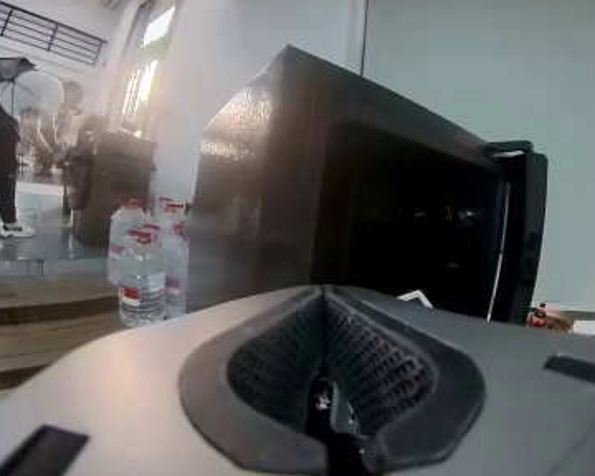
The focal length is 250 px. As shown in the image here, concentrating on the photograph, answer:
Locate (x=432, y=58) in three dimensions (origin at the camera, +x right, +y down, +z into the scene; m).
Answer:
(0.838, -1.074, 1.138)

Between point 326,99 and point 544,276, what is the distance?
64.13 inches

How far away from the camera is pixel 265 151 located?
0.14m

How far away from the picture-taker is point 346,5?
1154 millimetres

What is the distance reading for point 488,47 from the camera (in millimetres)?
932

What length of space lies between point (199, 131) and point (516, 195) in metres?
2.39

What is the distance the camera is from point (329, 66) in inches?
5.30

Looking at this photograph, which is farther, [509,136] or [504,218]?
[509,136]

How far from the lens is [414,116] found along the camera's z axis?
0.18 m

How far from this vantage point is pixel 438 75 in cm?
114.2

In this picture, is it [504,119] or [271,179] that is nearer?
[271,179]

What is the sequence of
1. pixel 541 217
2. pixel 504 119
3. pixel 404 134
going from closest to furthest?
pixel 404 134 < pixel 541 217 < pixel 504 119

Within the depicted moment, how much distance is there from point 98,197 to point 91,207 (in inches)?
3.78

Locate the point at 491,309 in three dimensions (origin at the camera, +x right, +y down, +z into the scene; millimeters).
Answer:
(312, 138, 355)

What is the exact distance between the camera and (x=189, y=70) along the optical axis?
2.19 m

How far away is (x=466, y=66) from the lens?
40.87 inches

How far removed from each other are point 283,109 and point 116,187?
91.78 inches

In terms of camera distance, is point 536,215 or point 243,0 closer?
point 536,215

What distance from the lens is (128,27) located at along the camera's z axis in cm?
432.7

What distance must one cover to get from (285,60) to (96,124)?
6376 millimetres

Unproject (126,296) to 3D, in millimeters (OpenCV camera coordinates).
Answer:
(-941, 366, 1312)

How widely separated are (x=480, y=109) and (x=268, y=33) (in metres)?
1.67

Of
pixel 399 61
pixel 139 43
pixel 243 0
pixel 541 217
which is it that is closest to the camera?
pixel 541 217
